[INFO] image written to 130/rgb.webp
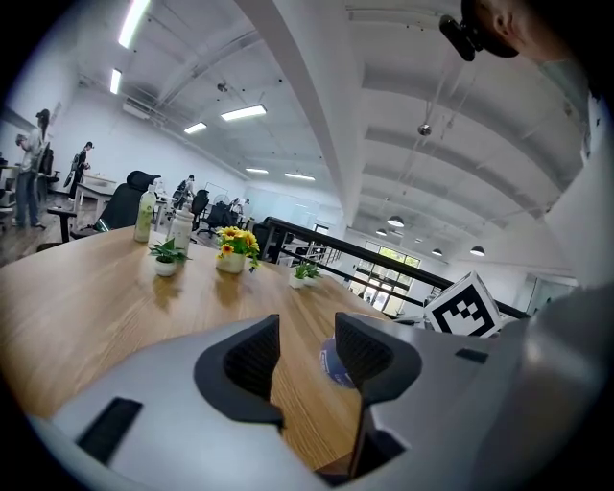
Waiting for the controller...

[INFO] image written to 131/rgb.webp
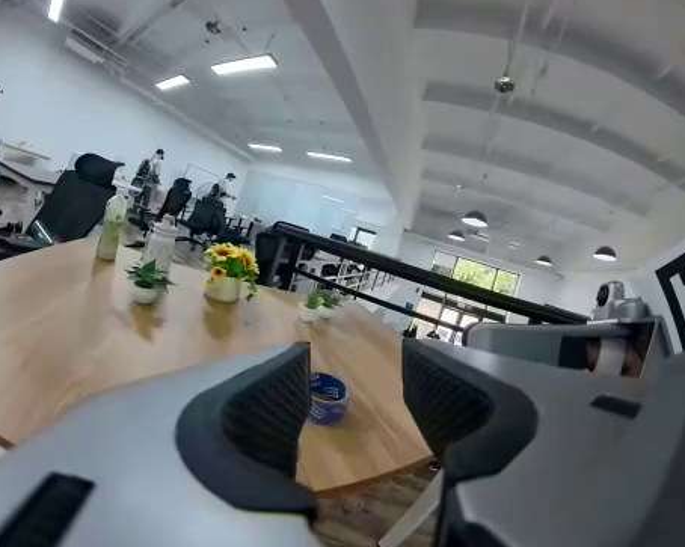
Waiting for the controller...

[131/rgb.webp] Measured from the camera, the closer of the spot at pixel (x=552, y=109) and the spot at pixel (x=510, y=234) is the spot at pixel (x=552, y=109).
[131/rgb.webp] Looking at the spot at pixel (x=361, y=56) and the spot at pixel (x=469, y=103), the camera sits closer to the spot at pixel (x=361, y=56).
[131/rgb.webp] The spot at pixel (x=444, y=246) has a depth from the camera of 5.67 meters.
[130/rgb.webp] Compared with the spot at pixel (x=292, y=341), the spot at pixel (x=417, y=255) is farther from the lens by 5.05 meters.
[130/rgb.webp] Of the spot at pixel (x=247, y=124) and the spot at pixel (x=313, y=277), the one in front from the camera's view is the spot at pixel (x=313, y=277).
